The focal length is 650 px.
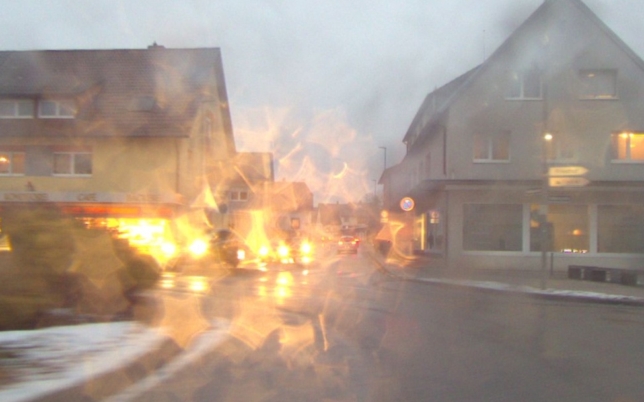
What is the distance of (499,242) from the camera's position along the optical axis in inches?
1198

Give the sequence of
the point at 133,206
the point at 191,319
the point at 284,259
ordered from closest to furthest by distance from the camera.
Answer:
the point at 191,319
the point at 284,259
the point at 133,206

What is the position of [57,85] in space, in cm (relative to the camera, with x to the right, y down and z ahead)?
(-1357, -568, 3313)

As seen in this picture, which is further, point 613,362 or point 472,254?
point 472,254

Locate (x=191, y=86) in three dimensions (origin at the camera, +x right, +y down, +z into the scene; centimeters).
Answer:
(-699, -584, 3475)

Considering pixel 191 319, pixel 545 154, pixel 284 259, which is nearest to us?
pixel 191 319

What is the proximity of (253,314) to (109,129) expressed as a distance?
24.4m

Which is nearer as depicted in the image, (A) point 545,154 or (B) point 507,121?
(A) point 545,154

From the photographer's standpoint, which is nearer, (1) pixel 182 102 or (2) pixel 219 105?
(1) pixel 182 102

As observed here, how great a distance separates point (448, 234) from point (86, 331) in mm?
25260

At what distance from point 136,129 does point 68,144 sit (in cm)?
370

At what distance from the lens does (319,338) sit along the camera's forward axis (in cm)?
818

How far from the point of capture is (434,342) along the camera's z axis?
27.4 ft

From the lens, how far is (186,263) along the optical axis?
22.4 m

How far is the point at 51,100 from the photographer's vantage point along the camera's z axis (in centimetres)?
3330

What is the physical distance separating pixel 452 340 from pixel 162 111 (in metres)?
26.9

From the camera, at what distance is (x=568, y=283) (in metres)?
17.2

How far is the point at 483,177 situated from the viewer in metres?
29.3

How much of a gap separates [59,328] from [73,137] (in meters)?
27.7

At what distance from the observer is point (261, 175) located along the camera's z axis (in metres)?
61.5

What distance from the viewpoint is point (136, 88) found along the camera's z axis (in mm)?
34825

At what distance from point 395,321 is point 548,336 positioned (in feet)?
7.70

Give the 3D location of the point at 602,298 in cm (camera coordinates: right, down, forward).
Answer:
(640, 215, 1501)
